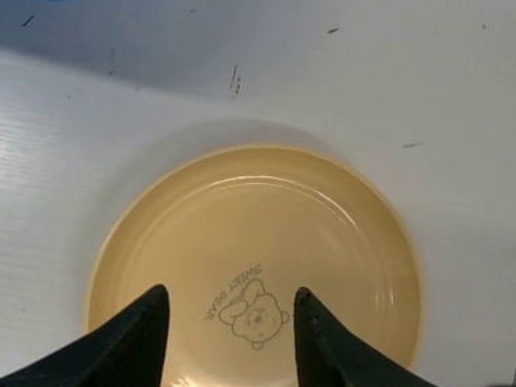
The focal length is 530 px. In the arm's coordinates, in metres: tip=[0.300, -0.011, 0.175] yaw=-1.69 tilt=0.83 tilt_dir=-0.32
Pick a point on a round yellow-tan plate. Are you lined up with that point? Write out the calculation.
Round yellow-tan plate: at (248, 224)
Where the gripper would land if lowered vertically: (184, 247)
Gap right in the picture ≈ 0.038 m
Gap up in the picture ≈ 0.013 m
Picture right, in the arm's axes = (cos(yaw), sin(yaw)) = (cos(-1.69), sin(-1.69)) = (-0.119, -0.993)
Picture up, in the arm's axes = (-sin(yaw), cos(yaw)) = (0.993, -0.119)
Move = gap right · picture right + gap up · picture up = 0.038 · (-0.119, -0.993) + 0.013 · (0.993, -0.119) = (0.008, -0.039) m
New position = tip + move = (0.300, -0.011) + (0.008, -0.039) = (0.308, -0.050) m
Length of the move = √(0.008² + (-0.039)²) = 0.040 m
Lined up (within 0.02 m)? 0.040 ≥ 0.02, so no
